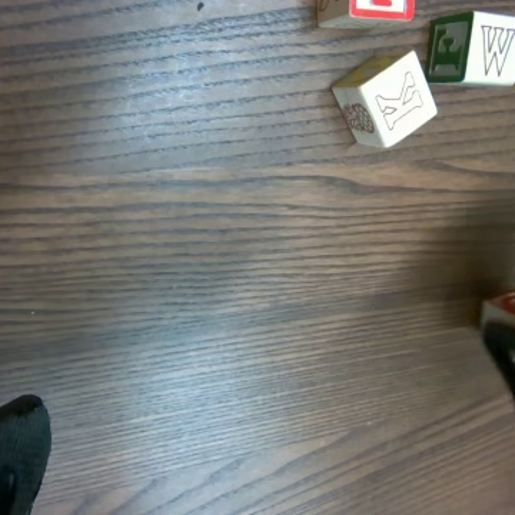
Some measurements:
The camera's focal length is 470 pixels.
which way must the small cube at (384, 95) travel sideways to end up centred in the photo? -> left
Does the small cube at (384, 95) stay within the width that fits between gripper fingers opened to 8 centimeters? -> Yes.
